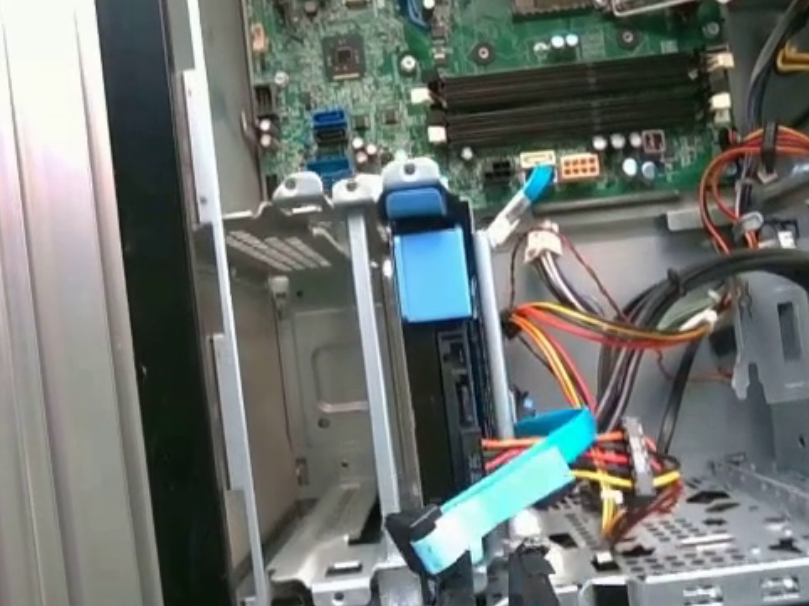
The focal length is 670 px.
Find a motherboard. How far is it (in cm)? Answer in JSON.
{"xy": [465, 47], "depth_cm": 34.4}
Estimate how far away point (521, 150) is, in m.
0.342
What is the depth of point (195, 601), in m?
0.183
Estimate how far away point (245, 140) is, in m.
0.327
